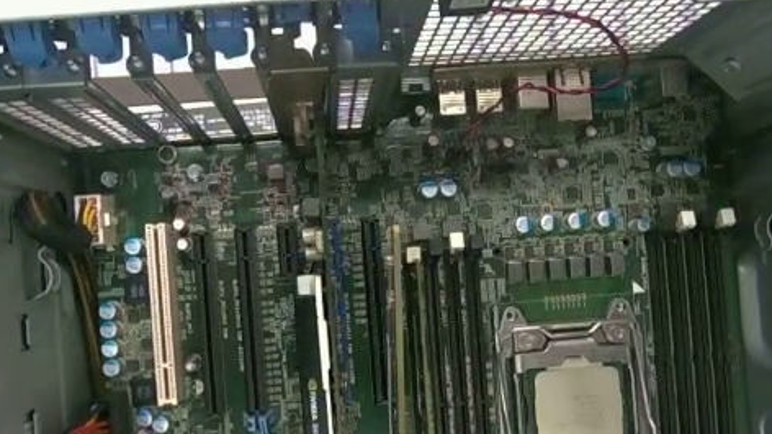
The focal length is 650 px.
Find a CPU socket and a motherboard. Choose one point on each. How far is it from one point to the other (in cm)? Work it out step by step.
CPU socket: pixel (578, 431), depth ≈ 31.9 cm
Motherboard: pixel (476, 307), depth ≈ 32.2 cm
Difference in the image plane ≈ 7.9 cm
Depth difference = 32.2 - 31.9 = 0.3 cm
Total distance = √(difference in the image plane² + depth difference²) = √(7.9² + 0.3²) = 7.9 cm
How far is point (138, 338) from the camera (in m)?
0.32
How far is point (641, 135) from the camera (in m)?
0.33
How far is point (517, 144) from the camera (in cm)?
32.7
